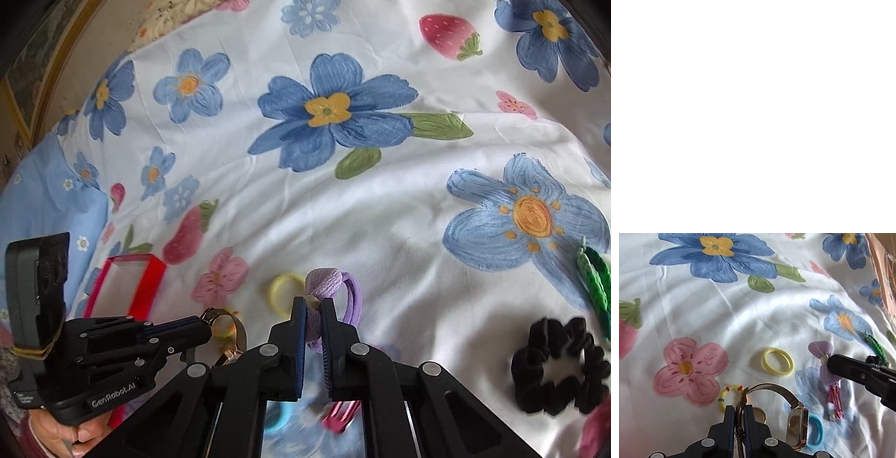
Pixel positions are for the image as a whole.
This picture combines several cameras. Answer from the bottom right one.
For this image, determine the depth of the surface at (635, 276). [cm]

Maybe 21.2 cm.

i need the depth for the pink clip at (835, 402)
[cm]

About 18.3 cm from the camera.

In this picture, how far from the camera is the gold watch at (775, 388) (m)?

About 0.136 m.

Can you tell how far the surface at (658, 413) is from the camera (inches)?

Looks like 4.8 in.

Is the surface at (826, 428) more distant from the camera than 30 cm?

No

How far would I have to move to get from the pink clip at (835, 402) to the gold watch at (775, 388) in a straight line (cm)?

Straight line: 10.0 cm.

